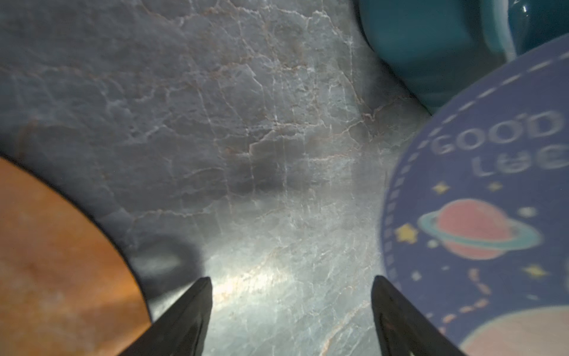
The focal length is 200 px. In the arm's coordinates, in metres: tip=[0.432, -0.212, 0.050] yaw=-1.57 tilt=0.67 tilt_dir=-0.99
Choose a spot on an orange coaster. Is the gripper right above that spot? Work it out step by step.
Orange coaster: at (55, 262)
Where the gripper would land: (259, 261)
Offset right in the image ≈ -0.079 m
Offset up in the image ≈ 0.024 m
Image right, in the arm's axes = (cos(yaw), sin(yaw)) = (cos(-1.57), sin(-1.57)) = (0.001, -1.000)
Image up, in the arm's axes = (-sin(yaw), cos(yaw)) = (1.000, 0.001)
Move = offset right × image right + offset up × image up = -0.079 × (0.001, -1.000) + 0.024 × (1.000, 0.001) = (0.024, 0.079) m
Goal = tip + move = (0.432, -0.212) + (0.024, 0.079) = (0.456, -0.133) m
Length of the move = √(0.024² + 0.079²) = 0.083 m
Lined up (within 0.02 m)? 0.083 ≥ 0.02, so no
